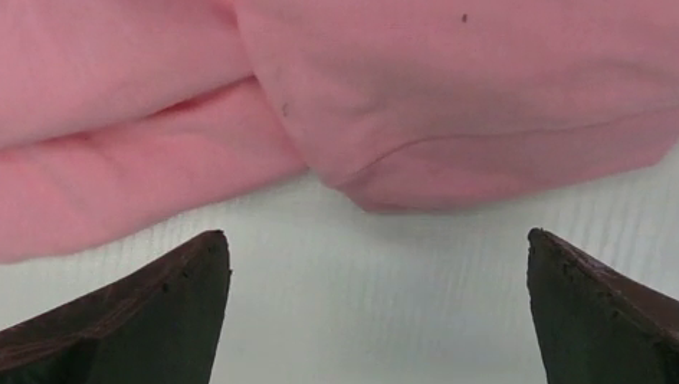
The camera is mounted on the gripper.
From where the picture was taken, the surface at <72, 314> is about 10 cm away.
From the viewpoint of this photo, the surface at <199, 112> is 19 cm away.
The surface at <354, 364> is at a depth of 21 cm.
